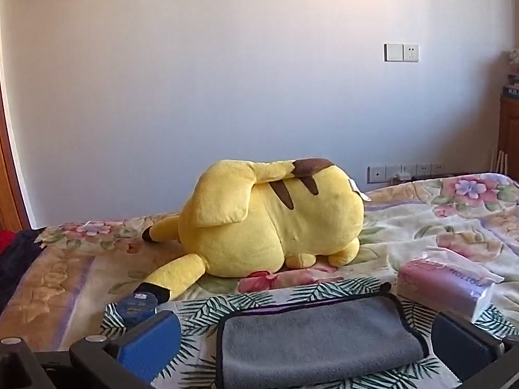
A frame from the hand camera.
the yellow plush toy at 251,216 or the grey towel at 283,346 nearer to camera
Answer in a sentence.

Comparing the yellow plush toy at 251,216 and the grey towel at 283,346, the smaller distance from the camera belongs to the grey towel.

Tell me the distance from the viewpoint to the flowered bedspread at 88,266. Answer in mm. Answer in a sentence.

The distance between the lens and the flowered bedspread at 88,266 is 762 millimeters.

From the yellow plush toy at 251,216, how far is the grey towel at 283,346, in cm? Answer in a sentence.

The distance of the yellow plush toy at 251,216 from the grey towel at 283,346 is about 28.3 centimeters.

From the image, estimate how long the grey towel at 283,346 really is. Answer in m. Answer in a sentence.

End to end, the grey towel at 283,346 spans about 0.288 meters.

